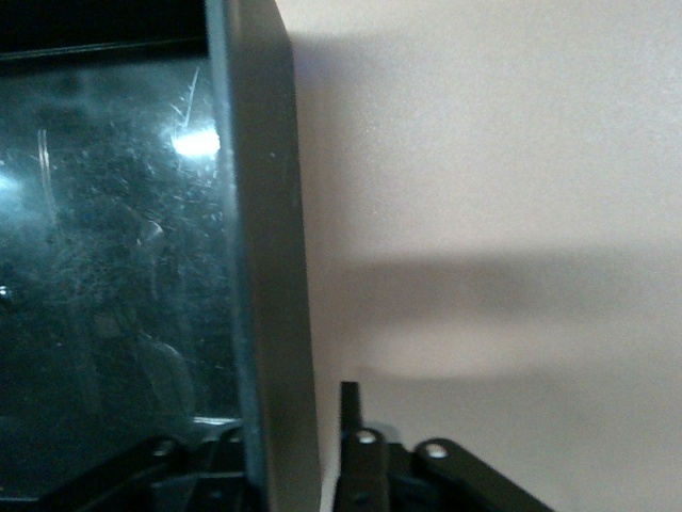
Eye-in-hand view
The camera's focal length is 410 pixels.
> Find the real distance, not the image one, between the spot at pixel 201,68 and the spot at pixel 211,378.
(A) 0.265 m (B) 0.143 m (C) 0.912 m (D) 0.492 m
B
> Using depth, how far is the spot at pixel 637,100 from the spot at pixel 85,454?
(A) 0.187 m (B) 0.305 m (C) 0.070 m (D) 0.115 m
B
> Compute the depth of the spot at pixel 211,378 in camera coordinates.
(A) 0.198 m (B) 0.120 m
A
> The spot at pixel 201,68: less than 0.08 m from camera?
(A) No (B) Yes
A
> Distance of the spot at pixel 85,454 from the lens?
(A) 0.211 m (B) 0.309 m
A
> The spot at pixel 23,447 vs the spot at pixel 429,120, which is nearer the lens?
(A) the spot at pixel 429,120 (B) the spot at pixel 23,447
A
